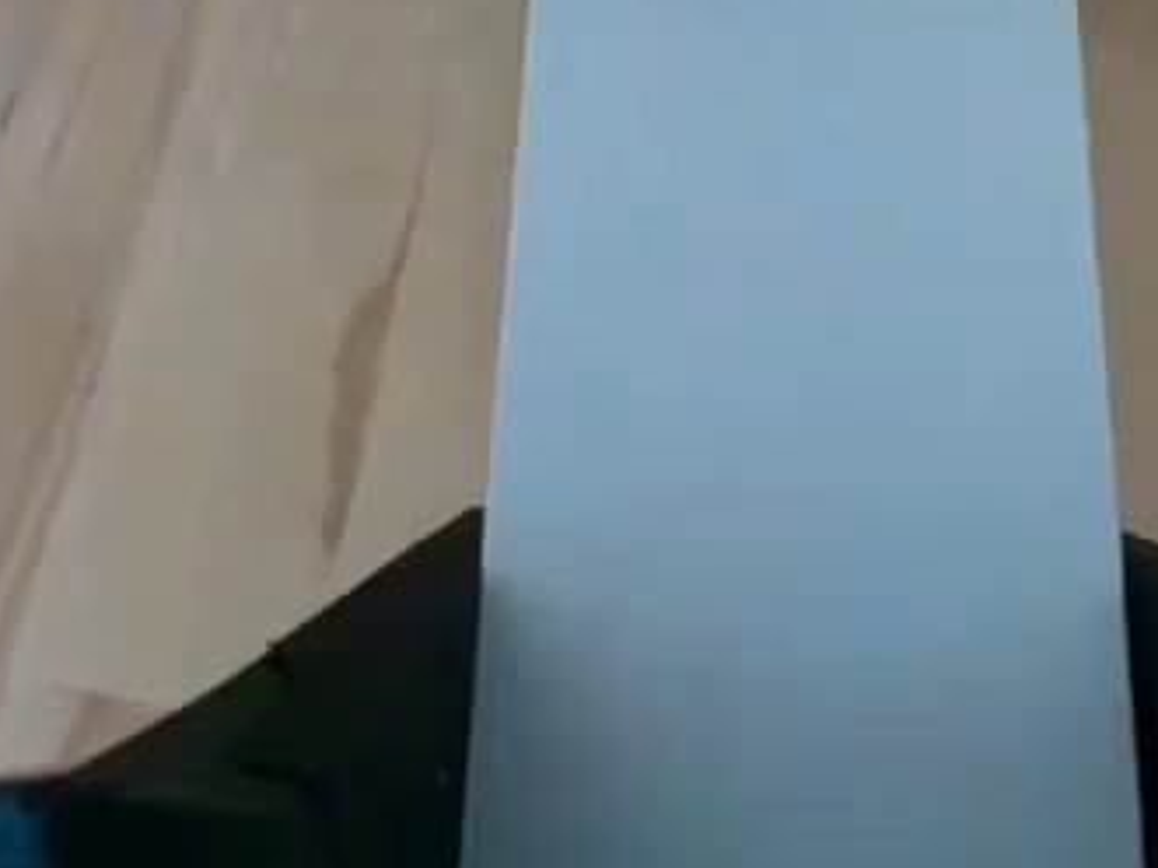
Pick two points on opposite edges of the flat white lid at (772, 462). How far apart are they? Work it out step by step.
True size ≈ 4.6 cm
Edges: (495, 462), (1110, 462)
Size in pixels = 1110 - 495 = 615 px
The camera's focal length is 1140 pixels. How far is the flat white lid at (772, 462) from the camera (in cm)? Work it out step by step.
Distance from the camera = focal length · true size / size in pixels = 1140 · 4.6 / 615 = 8.5 cm
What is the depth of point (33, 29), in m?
0.176
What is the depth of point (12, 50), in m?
0.176
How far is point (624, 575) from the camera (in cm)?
8.2
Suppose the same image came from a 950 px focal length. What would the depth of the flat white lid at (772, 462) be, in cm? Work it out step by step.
Distance from the camera = focal length · true size / size in pixels = 950 · 4.6 / 615 = 7.1 cm
